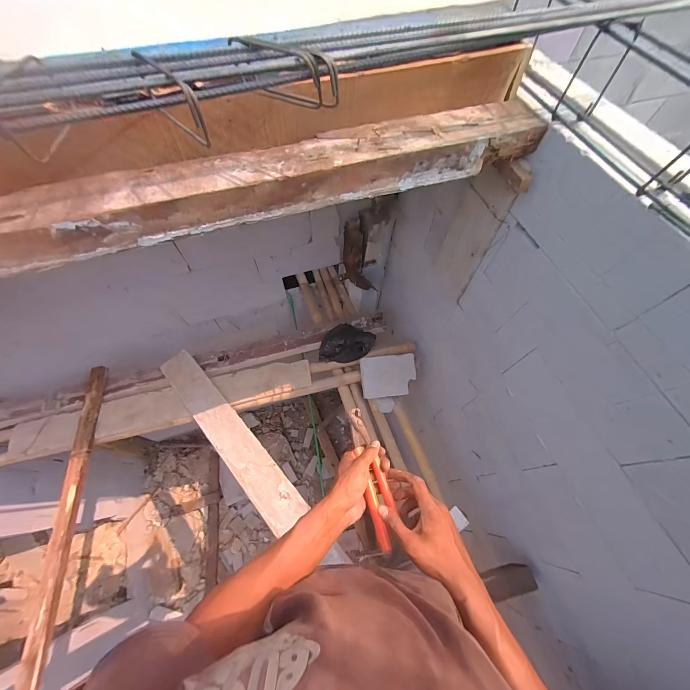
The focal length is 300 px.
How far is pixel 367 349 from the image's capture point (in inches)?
59.83

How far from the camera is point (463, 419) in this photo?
137.8 cm

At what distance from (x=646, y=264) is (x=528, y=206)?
0.284 meters

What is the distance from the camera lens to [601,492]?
0.753 m

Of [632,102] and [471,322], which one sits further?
[632,102]

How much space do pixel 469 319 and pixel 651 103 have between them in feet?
3.978

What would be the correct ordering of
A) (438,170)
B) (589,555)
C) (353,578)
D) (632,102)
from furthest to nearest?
(632,102) → (589,555) → (438,170) → (353,578)

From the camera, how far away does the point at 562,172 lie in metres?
0.628

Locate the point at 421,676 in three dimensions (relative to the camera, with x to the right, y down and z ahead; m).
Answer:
(0.060, 0.260, 0.235)

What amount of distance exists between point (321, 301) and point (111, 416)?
1213 millimetres

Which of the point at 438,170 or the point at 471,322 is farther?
the point at 471,322

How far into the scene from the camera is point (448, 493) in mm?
1630

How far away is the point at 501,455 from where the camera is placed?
3.772 feet

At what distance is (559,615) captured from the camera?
1038 millimetres

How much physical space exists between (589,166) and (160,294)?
167.9 centimetres

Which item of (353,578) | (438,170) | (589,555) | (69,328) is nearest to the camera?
(353,578)

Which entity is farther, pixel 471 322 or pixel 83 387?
pixel 83 387

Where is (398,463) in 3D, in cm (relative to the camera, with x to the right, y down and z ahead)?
(24.9, 55.4, 141.1)

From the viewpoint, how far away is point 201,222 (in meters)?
0.553

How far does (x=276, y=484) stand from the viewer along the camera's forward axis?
4.081 feet

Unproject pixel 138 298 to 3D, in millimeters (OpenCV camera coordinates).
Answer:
(-1025, -228, 1493)

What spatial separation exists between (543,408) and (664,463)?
0.946 feet

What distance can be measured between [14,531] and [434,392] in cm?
249.2
